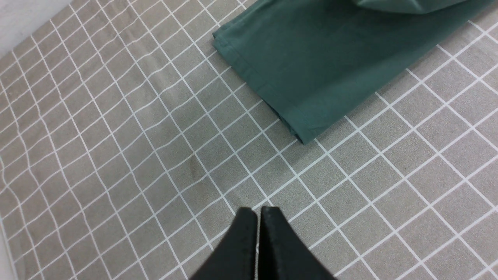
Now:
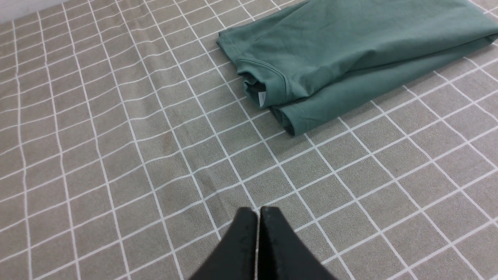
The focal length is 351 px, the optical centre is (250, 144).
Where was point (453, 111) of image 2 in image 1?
[458, 92]
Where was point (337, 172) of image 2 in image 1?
[350, 177]
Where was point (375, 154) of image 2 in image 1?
[384, 153]
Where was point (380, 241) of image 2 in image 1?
[396, 240]
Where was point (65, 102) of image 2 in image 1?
[93, 138]
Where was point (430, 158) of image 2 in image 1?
[436, 151]
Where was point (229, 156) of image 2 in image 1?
[251, 173]
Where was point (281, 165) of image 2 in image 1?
[299, 176]
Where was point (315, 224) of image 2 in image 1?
[338, 232]
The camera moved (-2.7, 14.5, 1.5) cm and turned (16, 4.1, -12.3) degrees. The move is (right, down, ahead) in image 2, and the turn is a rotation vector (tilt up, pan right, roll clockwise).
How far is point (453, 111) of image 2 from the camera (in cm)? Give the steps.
In image 1: (458, 92)
Lens distortion: small
Corrected for the turn = (458, 92) rotated by (-16, -4.1, 12.3) degrees = (424, 232)
Parallax in y = 232 - 111 = 121 px
Pixels from centre = 232 - 144 = 88 px
Depth = (focal length · move down - pixels from centre · move ahead) / parallax = (351 · 14.5 - 88 · 1.5) / 121 = (5089.5 - 132) / 121 = 4957.5 / 121 = 41.0 cm
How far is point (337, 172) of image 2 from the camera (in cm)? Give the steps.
In image 1: (350, 177)
Lens distortion: small
Corrected for the turn = (350, 177) rotated by (-16, -4.1, 12.3) degrees = (309, 299)
Parallax in y = 299 - 172 = 127 px
Pixels from centre = 299 - 144 = 155 px
Depth = (focal length · move down - pixels from centre · move ahead) / parallax = (351 · 14.5 - 155 · 1.5) / 127 = (5089.5 - 232.5) / 127 = 4857 / 127 = 38.2 cm
